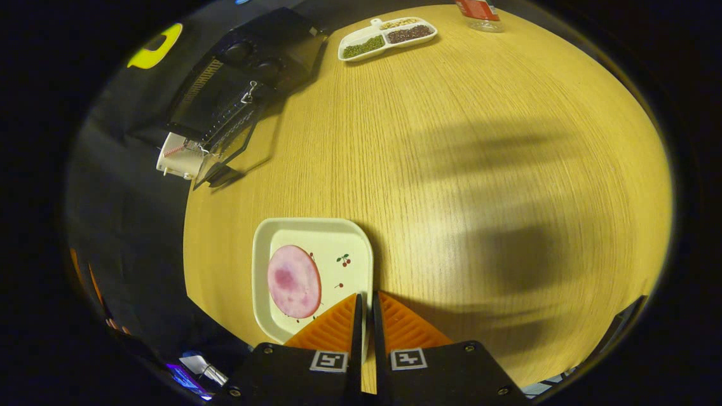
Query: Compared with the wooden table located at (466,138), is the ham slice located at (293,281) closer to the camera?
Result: no
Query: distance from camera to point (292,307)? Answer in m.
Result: About 0.16 m.
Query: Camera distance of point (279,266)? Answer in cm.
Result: Roughly 18 cm.
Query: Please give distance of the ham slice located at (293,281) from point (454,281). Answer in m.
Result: roughly 0.14 m
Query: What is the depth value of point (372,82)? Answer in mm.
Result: 192 mm or so.
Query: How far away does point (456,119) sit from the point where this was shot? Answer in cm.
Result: The camera is 14 cm from point (456,119).
